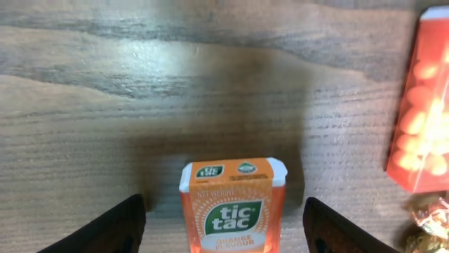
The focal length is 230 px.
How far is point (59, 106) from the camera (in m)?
0.082
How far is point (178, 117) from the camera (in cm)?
8.4
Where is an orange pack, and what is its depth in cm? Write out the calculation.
Location: (231, 189)
Opposite edges: (182, 205), (282, 205)
Apparent size = 282 − 182 = 100 px
Actual size ≈ 3.7 cm
Depth = focal length × actual size ÷ apparent size = 230 × 3.7 ÷ 100 = 8.5 cm
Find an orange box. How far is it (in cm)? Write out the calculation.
Location: (417, 167)
Opposite edges: (417, 30), (417, 192)
Apparent size = 192 − 30 = 162 px
Actual size ≈ 5.9 cm
Depth = focal length × actual size ÷ apparent size = 230 × 5.9 ÷ 162 = 8.4 cm
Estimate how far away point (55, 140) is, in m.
0.086
